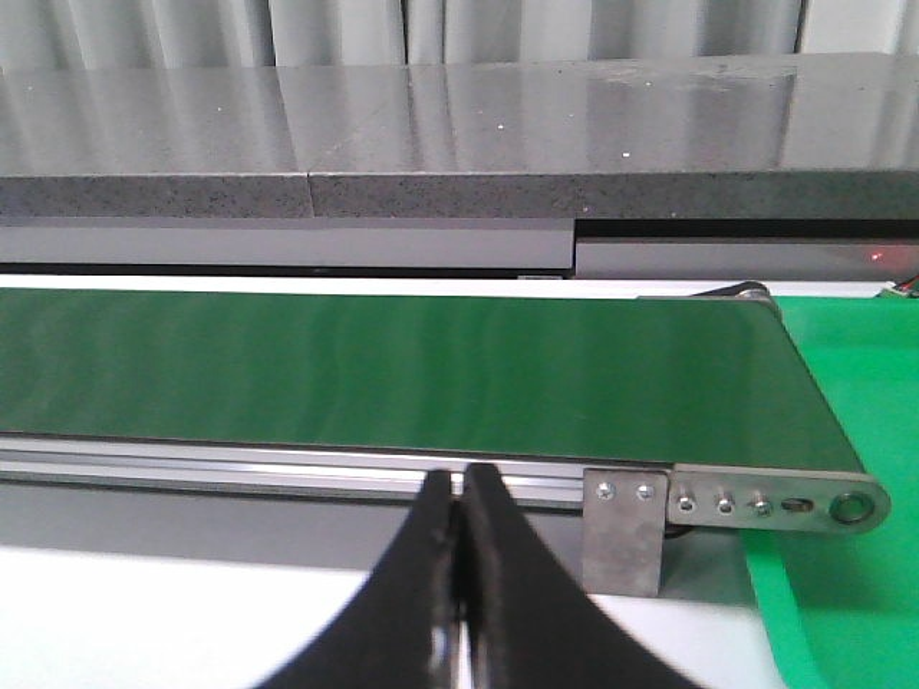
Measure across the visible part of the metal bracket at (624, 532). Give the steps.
Physical size ≈ 3.3 cm
Opposite edges: (584, 532), (664, 533)
Apparent size = √((664 - 584)² + (533 - 532)²) = 80 px
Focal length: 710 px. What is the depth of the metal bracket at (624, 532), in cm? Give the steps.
Distance = focal length · physical size / apparent size = 710 · 3.3 / 80 = 29.3 cm
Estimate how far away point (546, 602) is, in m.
0.075
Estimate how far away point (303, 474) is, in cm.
31.4
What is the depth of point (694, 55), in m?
1.118
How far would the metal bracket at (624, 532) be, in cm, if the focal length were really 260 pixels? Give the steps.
Distance = focal length · physical size / apparent size = 260 · 3.3 / 80 = 10.7 cm
